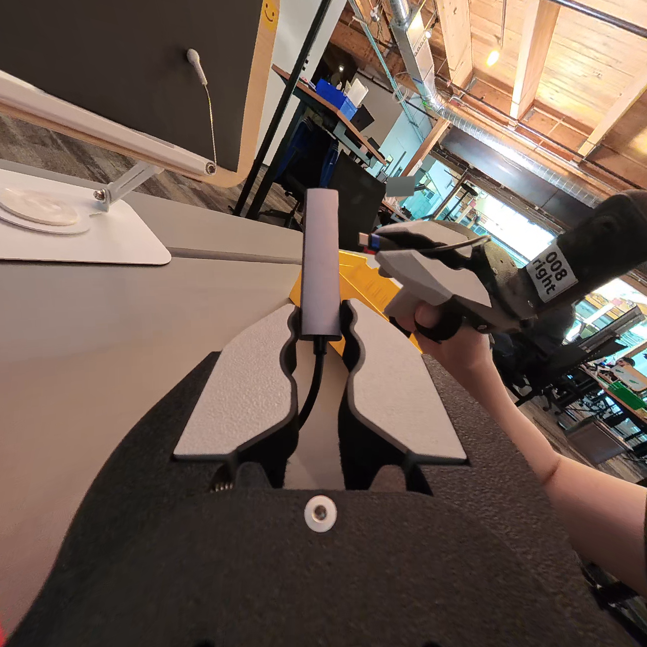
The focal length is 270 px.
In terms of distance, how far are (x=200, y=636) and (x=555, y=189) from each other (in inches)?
275.79

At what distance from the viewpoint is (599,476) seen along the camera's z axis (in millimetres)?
315

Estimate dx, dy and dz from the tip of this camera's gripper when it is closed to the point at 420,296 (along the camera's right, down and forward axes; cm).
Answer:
(6.6, -0.9, 4.0)

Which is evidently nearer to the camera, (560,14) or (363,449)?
(363,449)

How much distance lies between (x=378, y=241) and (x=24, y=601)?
0.828 ft

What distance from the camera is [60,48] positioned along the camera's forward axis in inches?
7.27

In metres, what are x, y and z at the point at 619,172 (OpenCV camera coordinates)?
(4.666, -2.385, 4.283)

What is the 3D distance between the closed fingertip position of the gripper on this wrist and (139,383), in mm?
180

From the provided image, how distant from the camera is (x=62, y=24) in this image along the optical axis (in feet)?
0.597

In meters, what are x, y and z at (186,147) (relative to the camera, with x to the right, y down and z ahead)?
(-0.138, -0.177, 0.273)

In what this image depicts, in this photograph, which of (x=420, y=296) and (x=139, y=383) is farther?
(x=139, y=383)

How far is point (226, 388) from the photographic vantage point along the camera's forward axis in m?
0.079

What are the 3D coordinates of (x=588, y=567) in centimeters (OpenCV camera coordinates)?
(117.5, 108.3, 120.5)

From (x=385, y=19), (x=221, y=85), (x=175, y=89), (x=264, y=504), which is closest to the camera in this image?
(x=264, y=504)

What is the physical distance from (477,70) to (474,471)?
7195mm

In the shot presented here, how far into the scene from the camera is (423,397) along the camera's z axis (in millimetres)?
78

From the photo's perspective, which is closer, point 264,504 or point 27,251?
point 264,504

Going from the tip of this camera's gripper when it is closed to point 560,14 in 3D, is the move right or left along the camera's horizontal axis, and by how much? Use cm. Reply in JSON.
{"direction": "right", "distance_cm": 269.1}

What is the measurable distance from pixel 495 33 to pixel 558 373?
16.736 ft

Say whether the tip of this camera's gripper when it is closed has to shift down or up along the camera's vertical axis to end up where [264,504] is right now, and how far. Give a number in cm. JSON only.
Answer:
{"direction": "down", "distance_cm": 4.2}

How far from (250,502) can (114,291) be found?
1.018 feet

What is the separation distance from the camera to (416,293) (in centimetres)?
18.3

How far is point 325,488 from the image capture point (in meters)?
0.249

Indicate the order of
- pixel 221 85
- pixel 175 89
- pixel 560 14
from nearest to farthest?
pixel 175 89
pixel 221 85
pixel 560 14

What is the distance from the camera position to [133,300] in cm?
28.3

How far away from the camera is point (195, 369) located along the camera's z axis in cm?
8.6

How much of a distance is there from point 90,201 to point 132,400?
30.4cm
